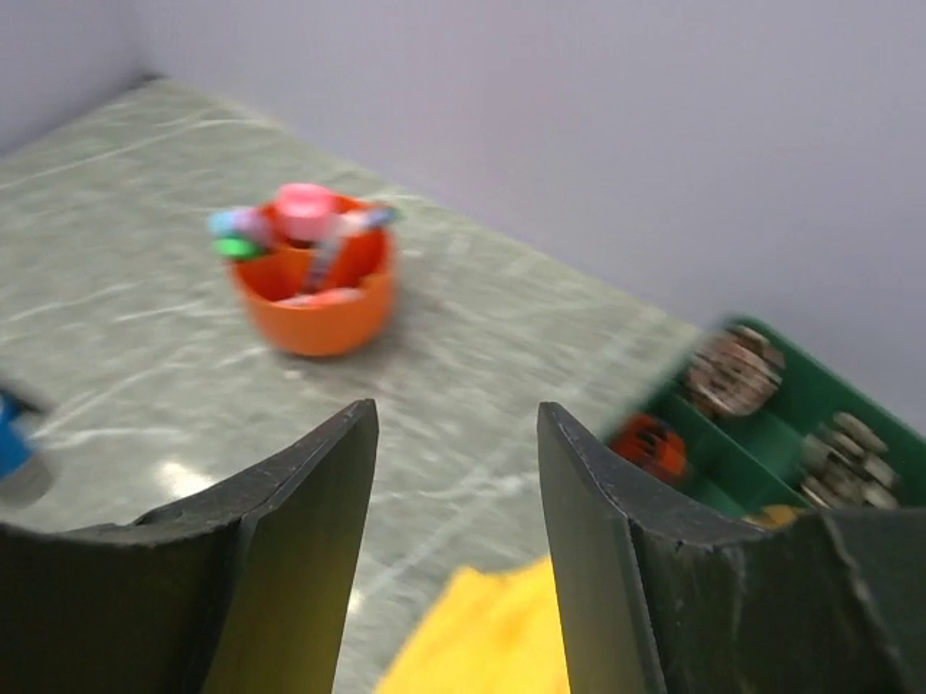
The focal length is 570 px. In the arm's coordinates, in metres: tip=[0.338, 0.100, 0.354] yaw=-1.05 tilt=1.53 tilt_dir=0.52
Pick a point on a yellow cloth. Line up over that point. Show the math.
Yellow cloth: at (489, 639)
Going straight down, the gripper lands at: (434, 643)
Offset right in the picture ≈ 0.040 m
Offset up in the picture ≈ 0.004 m
Picture right, in the arm's axes = (cos(yaw), sin(yaw)) = (cos(-1.05), sin(-1.05)) = (0.498, -0.867)
Picture up, in the arm's axes = (-sin(yaw), cos(yaw)) = (0.867, 0.498)
Move = offset right × picture right + offset up × picture up = 0.040 × (0.498, -0.867) + 0.004 × (0.867, 0.498) = (0.023, -0.033) m
Target = tip + move = (0.338, 0.100) + (0.023, -0.033) = (0.361, 0.067) m
Length of the move = √(0.023² + (-0.033)²) = 0.040 m
Lined up to begin with (within 0.02 m)? 0.040 ≥ 0.02, so no
